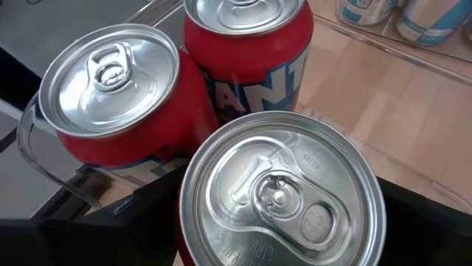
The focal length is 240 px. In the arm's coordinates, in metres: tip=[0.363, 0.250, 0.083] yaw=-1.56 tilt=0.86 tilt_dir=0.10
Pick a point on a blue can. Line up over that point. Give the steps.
Blue can: at (431, 18)
Where the gripper would land: (260, 177)
Offset right in the image ≈ 0.159 m
Offset up in the image ≈ 0.156 m
Image right, in the arm's axes = (cos(yaw), sin(yaw)) = (cos(-1.56), sin(-1.56)) = (0.011, -1.000)
Image up, in the arm's axes = (-sin(yaw), cos(yaw)) = (1.000, 0.011)
Move = offset right × image right + offset up × image up = 0.159 × (0.011, -1.000) + 0.156 × (1.000, 0.011) = (0.158, -0.157) m
New position = tip + move = (0.363, 0.250) + (0.158, -0.157) = (0.521, 0.093) m
Length of the move = √(0.158² + (-0.157)²) = 0.223 m
Lined up to begin with (within 0.02 m)? 0.223 ≥ 0.02, so no
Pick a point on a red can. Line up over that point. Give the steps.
Red can: at (125, 103)
Where the gripper would land: (260, 177)
Offset right in the image ≈ -0.046 m
Offset up in the image ≈ 0.015 m
Image right, in the arm's axes = (cos(yaw), sin(yaw)) = (cos(-1.56), sin(-1.56)) = (0.011, -1.000)
Image up, in the arm's axes = (-sin(yaw), cos(yaw)) = (1.000, 0.011)
Move = offset right × image right + offset up × image up = -0.046 × (0.011, -1.000) + 0.015 × (1.000, 0.011) = (0.014, 0.046) m
New position = tip + move = (0.363, 0.250) + (0.014, 0.046) = (0.377, 0.296) m
Length of the move = √(0.014² + 0.046²) = 0.048 m
Lined up to begin with (within 0.02 m)? 0.048 ≥ 0.02, so no
